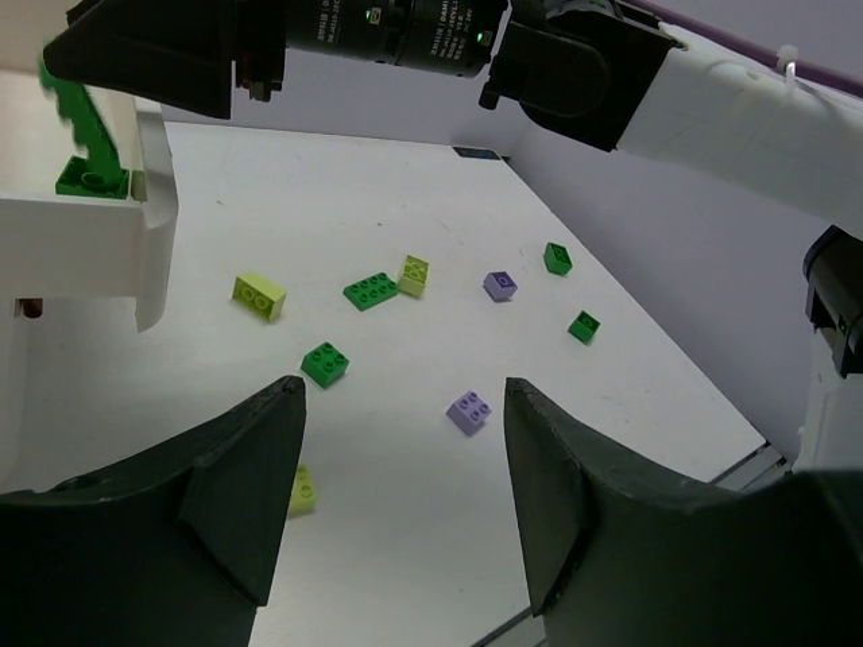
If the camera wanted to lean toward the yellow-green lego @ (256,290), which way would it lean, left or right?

Left

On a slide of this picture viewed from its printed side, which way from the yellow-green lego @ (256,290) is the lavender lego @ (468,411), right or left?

Right

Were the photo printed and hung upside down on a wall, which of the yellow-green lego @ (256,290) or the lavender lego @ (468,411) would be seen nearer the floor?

The yellow-green lego

